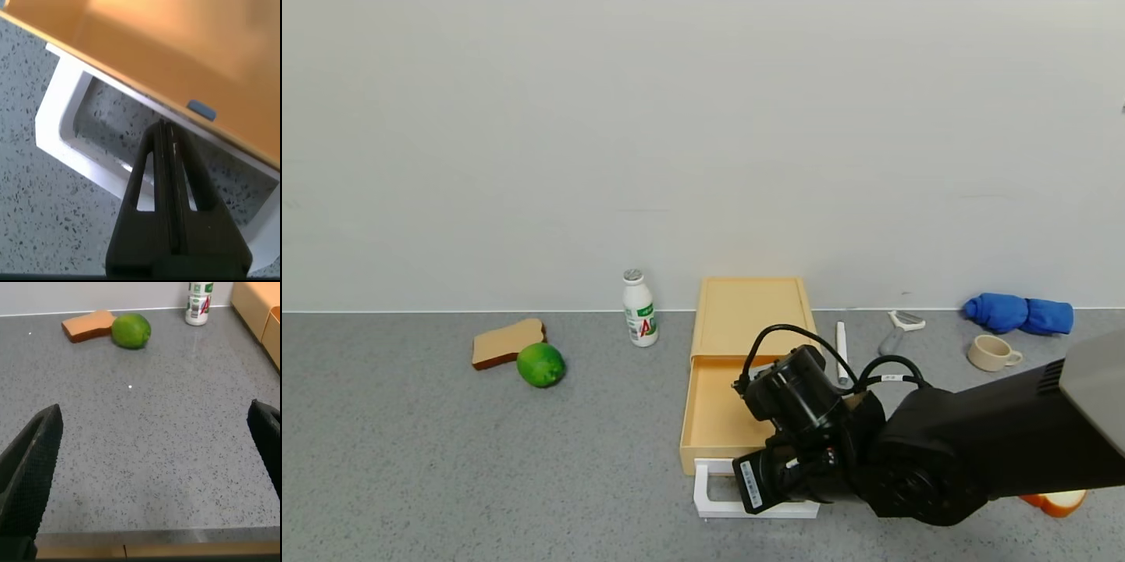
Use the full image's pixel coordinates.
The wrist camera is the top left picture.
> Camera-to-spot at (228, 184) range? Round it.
16 centimetres.
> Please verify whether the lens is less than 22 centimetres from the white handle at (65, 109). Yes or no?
Yes.
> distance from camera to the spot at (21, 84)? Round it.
18 centimetres.
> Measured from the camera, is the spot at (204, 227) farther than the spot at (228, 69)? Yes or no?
No.
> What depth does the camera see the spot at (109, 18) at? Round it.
16 centimetres.
